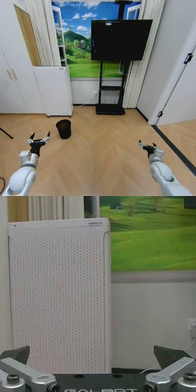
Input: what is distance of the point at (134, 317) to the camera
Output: The point at (134, 317) lies at roughly 1.93m from the camera.
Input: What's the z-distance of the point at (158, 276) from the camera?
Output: As far as I can tell, the point at (158, 276) is 1.88m from the camera.
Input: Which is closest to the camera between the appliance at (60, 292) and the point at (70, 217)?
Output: Between the appliance at (60, 292) and the point at (70, 217), the one more in the foreground is the appliance at (60, 292).
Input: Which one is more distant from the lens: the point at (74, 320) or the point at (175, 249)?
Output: Of the point at (74, 320) and the point at (175, 249), the one with the larger depth is the point at (175, 249).
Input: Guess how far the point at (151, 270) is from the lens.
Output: The depth of the point at (151, 270) is 1.88m.
